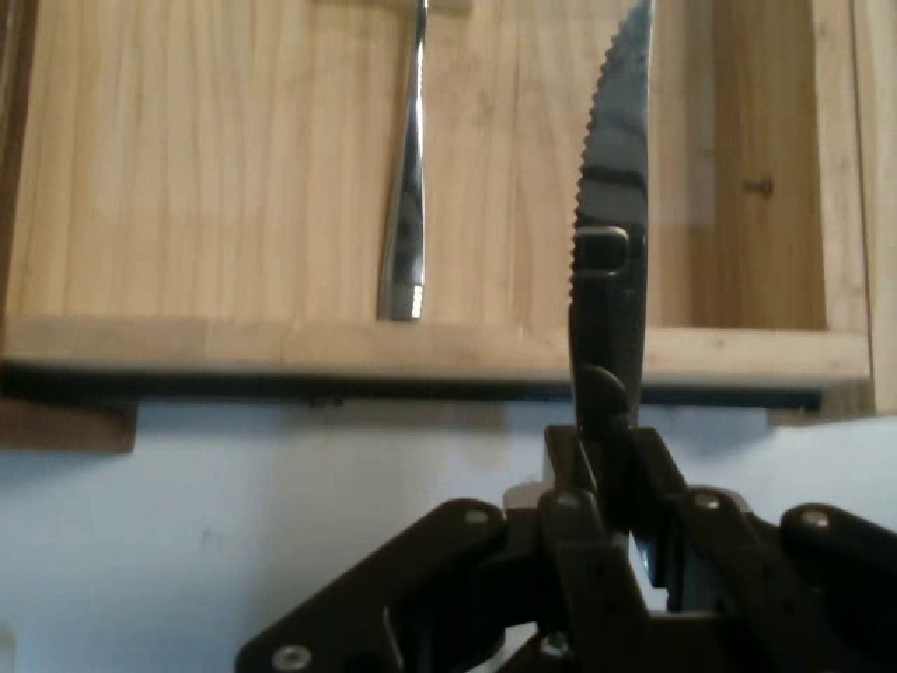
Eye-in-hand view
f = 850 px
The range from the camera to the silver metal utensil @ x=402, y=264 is 38.2 centimeters.
